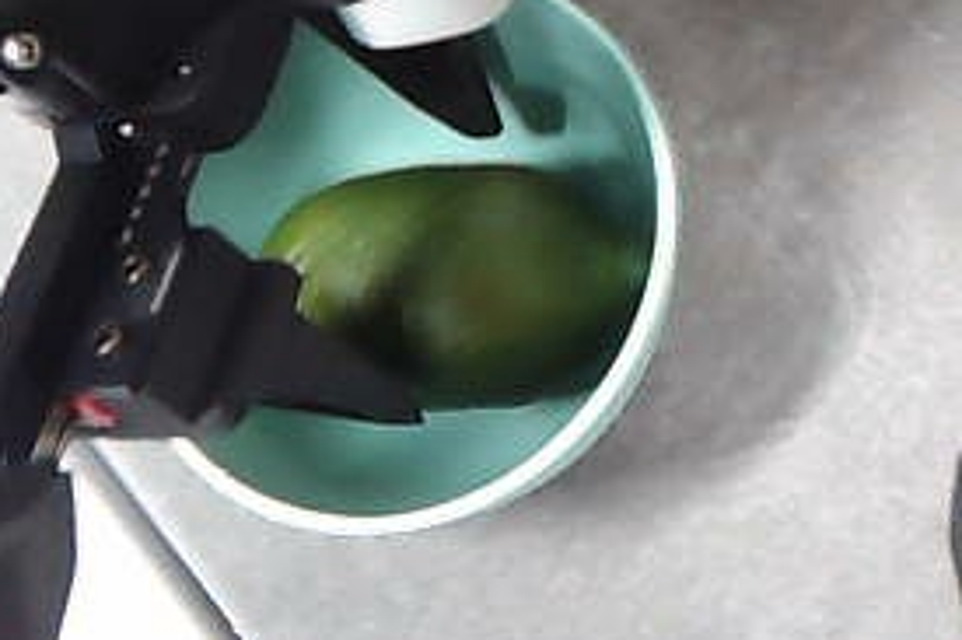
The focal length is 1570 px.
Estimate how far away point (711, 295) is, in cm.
35.0
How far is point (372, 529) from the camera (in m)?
0.29
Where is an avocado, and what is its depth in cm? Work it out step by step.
Location: (470, 274)
Opposite edges: (456, 166), (456, 403)
Size in the image = 403 - 166 = 237 px
Physical size ≈ 4.9 cm
Depth = focal length · physical size / size in the image = 1570 · 4.9 / 237 = 32.5 cm
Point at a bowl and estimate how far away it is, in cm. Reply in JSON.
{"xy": [386, 498], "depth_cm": 31.4}
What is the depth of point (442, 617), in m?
0.34
